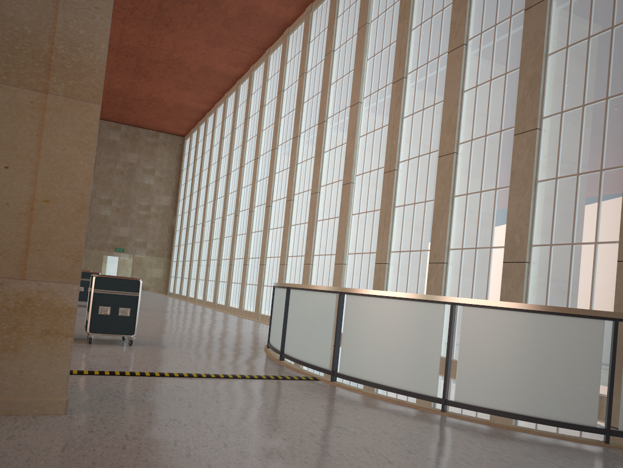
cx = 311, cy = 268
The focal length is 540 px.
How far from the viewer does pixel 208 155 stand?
161 ft

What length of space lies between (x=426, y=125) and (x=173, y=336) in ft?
36.3

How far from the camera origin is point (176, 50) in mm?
37487

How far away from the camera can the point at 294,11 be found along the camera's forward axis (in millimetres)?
30613

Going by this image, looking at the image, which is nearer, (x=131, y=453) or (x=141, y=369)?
(x=131, y=453)

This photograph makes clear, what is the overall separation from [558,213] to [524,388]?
7183 mm

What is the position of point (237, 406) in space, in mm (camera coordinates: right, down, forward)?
(-999, 1846, 7277)

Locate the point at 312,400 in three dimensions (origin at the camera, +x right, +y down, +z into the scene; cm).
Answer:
(1, 198, 814)

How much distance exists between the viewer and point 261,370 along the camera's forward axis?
10544mm

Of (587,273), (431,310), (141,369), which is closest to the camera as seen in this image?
(431,310)

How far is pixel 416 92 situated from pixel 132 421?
16850 millimetres

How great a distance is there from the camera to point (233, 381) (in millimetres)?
9056

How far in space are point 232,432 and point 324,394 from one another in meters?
2.99

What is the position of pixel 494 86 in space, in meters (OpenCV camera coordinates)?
(5.40, -5.38, 15.85)

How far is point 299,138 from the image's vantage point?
29.2 m

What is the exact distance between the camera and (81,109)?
608cm

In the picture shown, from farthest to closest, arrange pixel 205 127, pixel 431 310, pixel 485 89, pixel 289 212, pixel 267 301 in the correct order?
pixel 205 127, pixel 267 301, pixel 289 212, pixel 485 89, pixel 431 310

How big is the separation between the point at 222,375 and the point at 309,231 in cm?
1751

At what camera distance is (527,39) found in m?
14.7

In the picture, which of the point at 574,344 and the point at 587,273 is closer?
the point at 574,344

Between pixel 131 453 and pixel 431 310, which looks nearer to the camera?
pixel 131 453

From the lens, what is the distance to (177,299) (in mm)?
41795

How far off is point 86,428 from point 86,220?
227 cm
